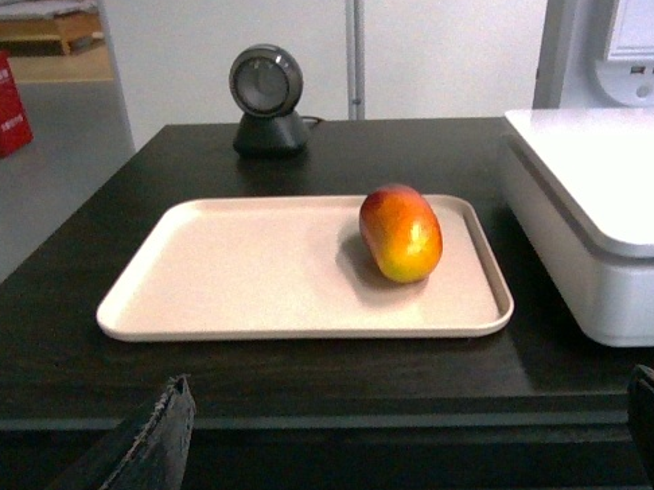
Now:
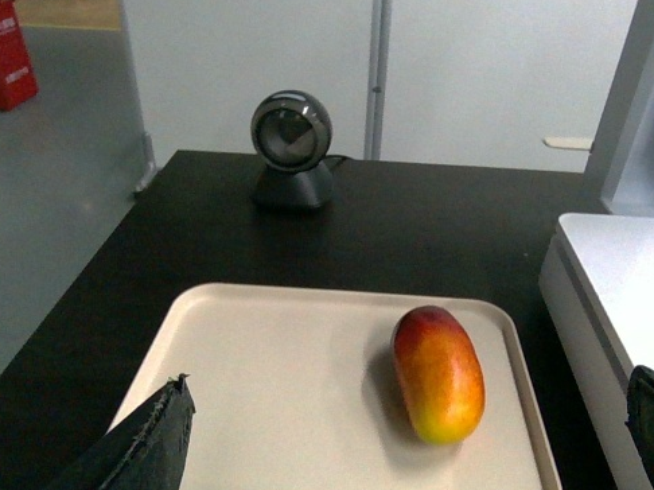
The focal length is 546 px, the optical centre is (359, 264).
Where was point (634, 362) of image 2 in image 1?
[563, 180]
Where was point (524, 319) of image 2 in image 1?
[486, 212]
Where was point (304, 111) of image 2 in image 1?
[277, 59]
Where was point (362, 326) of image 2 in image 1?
[336, 220]
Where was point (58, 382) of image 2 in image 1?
[62, 273]
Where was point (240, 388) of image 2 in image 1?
[226, 265]
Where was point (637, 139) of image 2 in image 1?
[571, 50]
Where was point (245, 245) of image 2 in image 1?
[229, 180]
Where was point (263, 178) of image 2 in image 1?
[242, 126]
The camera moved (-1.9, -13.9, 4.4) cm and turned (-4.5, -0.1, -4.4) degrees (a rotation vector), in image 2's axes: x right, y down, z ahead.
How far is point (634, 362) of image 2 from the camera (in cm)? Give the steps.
In image 1: (563, 180)
Lens distortion: small
Corrected for the turn = (563, 180) rotated by (4.5, 0.1, 4.4) degrees = (575, 152)
Shift in y = 152 - 362 = -210 px
Pixels from centre = 152 - 264 = -112 px
Depth = (focal length * move down - pixels from centre * move ahead) / shift = (546 * (-13.9) - (-112) * 4.4) / (-210) = (-7589.4 - (-492.8)) / (-210) = -7096.6 / (-210) = 33.8 cm
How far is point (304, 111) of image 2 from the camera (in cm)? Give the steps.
In image 1: (277, 59)
Lens distortion: small
Corrected for the turn = (277, 59) rotated by (4.5, 0.1, 4.4) degrees = (293, 3)
Shift in y = 3 - 111 = -108 px
Pixels from centre = 3 - 264 = -261 px
Depth = (focal length * move down - pixels from centre * move ahead) / shift = (546 * (-13.9) - (-261) * 4.4) / (-108) = (-7589.4 - (-1148.4)) / (-108) = -6441 / (-108) = 59.6 cm
